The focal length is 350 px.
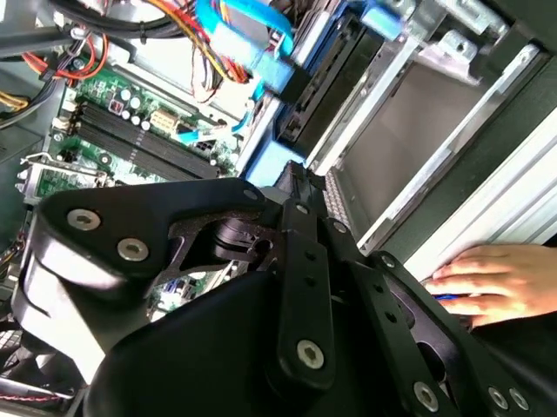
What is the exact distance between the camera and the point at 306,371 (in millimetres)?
60

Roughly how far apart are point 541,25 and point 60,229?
178 mm

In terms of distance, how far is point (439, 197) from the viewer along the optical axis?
6.76 inches

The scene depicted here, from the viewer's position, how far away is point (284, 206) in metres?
0.12

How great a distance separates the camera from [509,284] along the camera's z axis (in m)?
0.37

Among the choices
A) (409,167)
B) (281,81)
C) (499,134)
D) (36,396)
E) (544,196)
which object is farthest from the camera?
(544,196)

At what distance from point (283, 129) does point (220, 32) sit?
2.50 inches

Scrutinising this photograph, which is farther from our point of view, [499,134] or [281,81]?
[499,134]

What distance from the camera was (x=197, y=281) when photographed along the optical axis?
1.335 ft

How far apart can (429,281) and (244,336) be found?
0.41 metres

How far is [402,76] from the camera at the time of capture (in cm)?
29.5

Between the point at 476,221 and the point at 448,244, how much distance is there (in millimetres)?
40

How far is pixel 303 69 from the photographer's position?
0.363 feet

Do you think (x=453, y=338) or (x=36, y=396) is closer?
(x=453, y=338)

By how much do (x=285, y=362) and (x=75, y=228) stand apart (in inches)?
1.89

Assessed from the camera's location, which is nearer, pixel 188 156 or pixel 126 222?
pixel 126 222

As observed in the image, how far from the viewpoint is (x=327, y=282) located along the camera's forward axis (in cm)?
8.5

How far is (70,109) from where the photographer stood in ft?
0.94

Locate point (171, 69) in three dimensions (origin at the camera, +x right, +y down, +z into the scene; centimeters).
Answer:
(-9.2, -12.0, 30.0)

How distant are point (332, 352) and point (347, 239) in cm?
6.1

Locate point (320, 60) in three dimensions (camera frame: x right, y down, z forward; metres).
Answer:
(0.021, -0.069, 0.162)

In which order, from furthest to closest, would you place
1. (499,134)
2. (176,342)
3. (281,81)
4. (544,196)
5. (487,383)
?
(544,196) > (499,134) > (281,81) > (487,383) > (176,342)

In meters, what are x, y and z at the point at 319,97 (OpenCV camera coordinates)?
(0.021, -0.053, 0.168)
